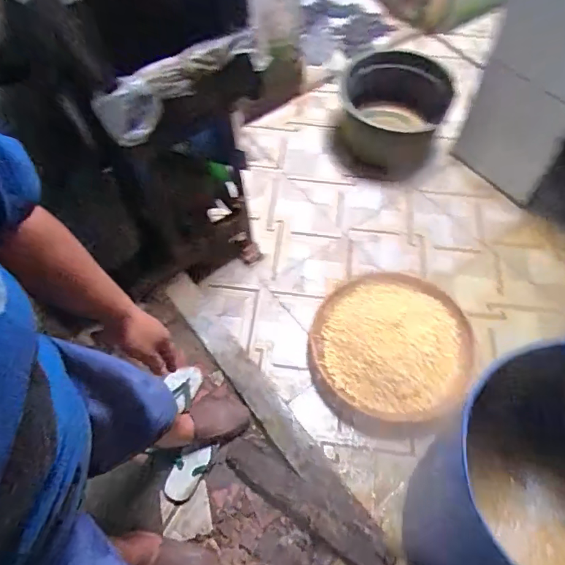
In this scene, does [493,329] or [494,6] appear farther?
[494,6]

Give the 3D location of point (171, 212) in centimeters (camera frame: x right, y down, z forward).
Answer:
(-37.6, -23.8, 153.7)

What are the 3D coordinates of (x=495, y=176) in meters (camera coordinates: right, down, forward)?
(0.915, -0.457, 1.945)

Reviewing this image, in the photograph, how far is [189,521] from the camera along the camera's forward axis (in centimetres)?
120.9

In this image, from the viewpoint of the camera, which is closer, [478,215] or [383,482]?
[383,482]

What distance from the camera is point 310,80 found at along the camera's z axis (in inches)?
94.41

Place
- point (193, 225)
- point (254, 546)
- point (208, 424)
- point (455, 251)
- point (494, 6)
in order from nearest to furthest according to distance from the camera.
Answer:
point (254, 546) < point (208, 424) < point (193, 225) < point (455, 251) < point (494, 6)

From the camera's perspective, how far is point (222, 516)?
3.983 feet

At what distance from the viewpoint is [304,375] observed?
1550mm

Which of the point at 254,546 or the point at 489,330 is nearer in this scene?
the point at 254,546

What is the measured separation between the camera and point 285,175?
198.1cm

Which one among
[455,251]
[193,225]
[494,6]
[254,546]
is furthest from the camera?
[494,6]

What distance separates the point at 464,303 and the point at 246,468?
103.2 cm

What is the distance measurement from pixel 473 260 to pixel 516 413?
0.929 metres

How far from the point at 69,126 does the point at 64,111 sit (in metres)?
0.040

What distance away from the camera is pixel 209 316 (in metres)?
1.496

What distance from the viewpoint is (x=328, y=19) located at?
2444 millimetres

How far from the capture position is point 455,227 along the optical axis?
1878 millimetres

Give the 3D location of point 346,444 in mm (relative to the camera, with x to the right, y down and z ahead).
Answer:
(202, 512, 1430)

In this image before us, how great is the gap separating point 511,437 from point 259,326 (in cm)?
89.1

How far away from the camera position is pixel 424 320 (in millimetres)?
1516

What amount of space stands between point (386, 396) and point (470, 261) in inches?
26.41

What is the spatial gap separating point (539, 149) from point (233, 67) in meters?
1.349
